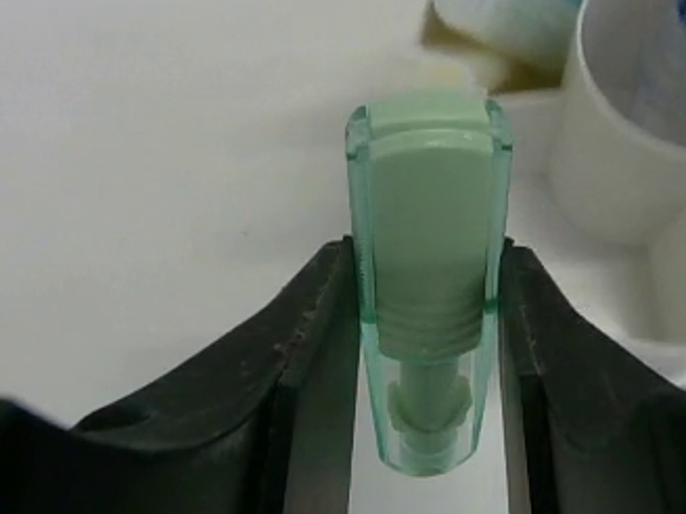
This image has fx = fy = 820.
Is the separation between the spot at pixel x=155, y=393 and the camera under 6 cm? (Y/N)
N
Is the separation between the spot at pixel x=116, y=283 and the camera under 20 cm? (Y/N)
N
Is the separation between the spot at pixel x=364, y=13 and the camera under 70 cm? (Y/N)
Y
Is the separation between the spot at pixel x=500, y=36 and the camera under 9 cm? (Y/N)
N
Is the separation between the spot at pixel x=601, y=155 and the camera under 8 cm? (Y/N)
N
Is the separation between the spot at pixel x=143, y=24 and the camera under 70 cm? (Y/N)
Y
